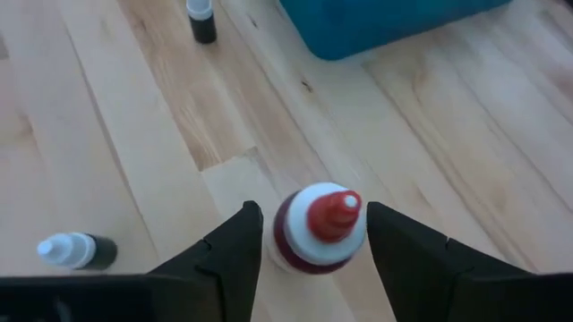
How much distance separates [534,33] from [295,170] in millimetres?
280

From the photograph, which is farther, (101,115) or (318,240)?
(101,115)

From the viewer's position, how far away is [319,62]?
0.242 m

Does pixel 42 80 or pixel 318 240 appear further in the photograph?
pixel 42 80

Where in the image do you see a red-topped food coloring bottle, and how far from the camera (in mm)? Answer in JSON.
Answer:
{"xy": [320, 227], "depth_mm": 88}

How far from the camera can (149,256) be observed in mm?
176

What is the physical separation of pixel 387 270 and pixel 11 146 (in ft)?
0.798

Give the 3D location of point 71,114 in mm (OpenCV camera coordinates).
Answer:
(-154, -35, 204)

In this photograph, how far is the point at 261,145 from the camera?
21.0 cm

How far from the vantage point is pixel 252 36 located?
245 mm

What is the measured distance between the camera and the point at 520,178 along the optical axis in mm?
221

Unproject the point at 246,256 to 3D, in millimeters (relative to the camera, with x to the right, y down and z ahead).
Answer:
(-11, 26, 79)

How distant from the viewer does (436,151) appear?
222 millimetres

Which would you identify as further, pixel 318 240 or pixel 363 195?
pixel 363 195

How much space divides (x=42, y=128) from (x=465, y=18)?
0.369 m

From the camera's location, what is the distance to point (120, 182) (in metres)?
0.191

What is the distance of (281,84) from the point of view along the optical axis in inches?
9.07

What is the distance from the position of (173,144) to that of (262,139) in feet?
0.207

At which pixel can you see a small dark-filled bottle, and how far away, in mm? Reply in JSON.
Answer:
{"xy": [80, 252], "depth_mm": 141}
